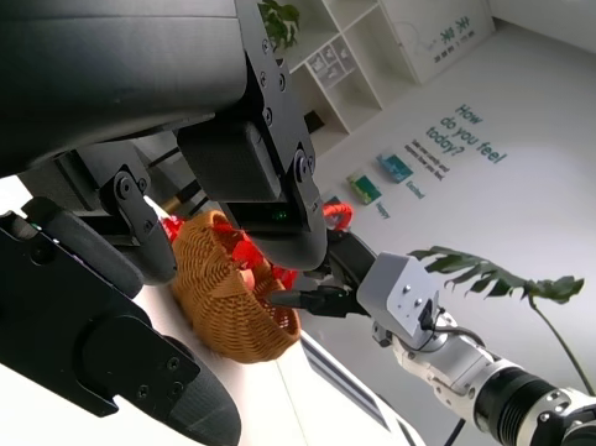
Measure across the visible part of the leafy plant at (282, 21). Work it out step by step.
True size ≈ 34.2 cm
Edge pixels: (276, 2), (291, 46)
Apparent size = √((291 - 276)² + (46 - 2)²) = 46 px
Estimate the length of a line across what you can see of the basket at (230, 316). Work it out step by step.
True size ≈ 17.1 cm
Edge pixels: (190, 221), (268, 360)
Apparent size = √((268 - 190)² + (360 - 221)²) = 159 px
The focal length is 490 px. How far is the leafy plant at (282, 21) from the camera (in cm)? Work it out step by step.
Distance from the camera = focal length · true size / apparent size = 490 · 34.2 / 46 = 364.3 cm
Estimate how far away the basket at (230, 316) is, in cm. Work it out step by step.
Distance from the camera = focal length · true size / apparent size = 490 · 17.1 / 159 = 52.7 cm
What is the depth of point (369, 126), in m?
3.968
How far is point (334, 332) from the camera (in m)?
3.153
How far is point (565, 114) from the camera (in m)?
3.035
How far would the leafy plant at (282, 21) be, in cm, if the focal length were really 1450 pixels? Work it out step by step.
Distance from the camera = focal length · true size / apparent size = 1450 · 34.2 / 46 = 1078.0 cm
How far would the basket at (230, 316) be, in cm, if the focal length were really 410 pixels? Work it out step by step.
Distance from the camera = focal length · true size / apparent size = 410 · 17.1 / 159 = 44.1 cm
